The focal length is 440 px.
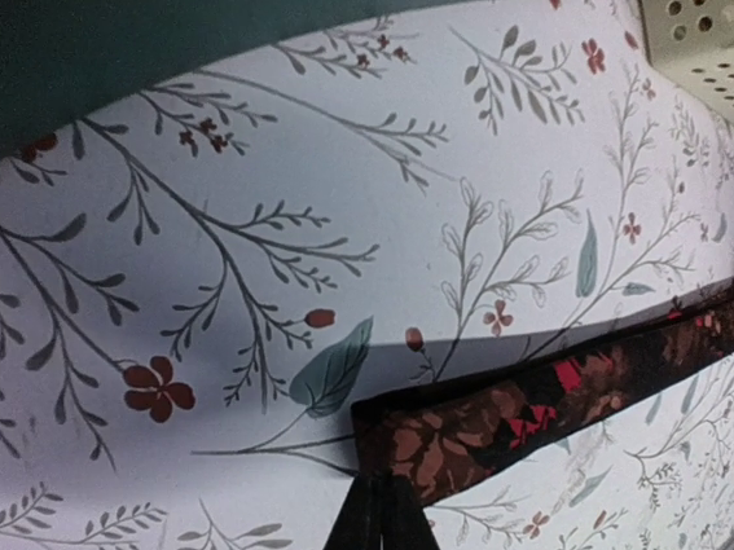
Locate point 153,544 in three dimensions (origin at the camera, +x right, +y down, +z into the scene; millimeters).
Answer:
(-65, 81, 106)

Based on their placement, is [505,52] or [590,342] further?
[590,342]

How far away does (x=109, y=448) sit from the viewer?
0.331ft

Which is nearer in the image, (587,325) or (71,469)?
(71,469)

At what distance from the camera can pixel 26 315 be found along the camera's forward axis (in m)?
0.09

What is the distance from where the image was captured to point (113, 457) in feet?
0.33

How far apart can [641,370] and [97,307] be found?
0.20m

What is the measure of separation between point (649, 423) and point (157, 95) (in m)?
0.26

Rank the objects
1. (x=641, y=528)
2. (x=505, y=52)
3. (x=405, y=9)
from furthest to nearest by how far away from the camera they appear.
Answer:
(x=641, y=528), (x=505, y=52), (x=405, y=9)

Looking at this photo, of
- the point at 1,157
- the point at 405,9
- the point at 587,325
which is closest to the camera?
the point at 1,157

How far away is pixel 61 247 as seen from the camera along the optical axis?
0.09 meters

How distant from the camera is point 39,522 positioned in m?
0.09

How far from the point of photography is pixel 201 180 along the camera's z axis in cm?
10.7

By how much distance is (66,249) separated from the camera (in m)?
0.09

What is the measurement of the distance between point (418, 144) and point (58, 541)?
6.53 inches

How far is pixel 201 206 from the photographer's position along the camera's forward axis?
0.353 ft

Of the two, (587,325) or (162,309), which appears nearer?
(162,309)

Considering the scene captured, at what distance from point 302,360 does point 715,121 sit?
0.28 metres

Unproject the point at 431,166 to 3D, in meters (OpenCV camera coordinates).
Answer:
(0.020, -0.033, 0.132)

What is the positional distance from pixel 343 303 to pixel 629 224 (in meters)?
0.14

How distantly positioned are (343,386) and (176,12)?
0.340 ft

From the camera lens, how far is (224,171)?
0.11 m

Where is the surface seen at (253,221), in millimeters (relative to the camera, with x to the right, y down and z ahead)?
(-30, -14, 113)
